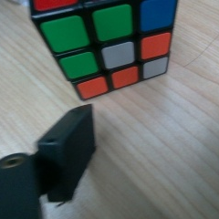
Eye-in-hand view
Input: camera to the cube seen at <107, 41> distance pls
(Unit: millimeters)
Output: 78
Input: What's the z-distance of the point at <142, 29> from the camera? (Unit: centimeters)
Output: 7.7
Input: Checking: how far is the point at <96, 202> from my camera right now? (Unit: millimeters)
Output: 94
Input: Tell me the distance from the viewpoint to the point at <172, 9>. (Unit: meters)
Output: 0.072
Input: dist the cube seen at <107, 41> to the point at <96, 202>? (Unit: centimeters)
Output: 7.1
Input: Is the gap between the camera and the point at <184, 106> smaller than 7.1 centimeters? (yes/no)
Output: no
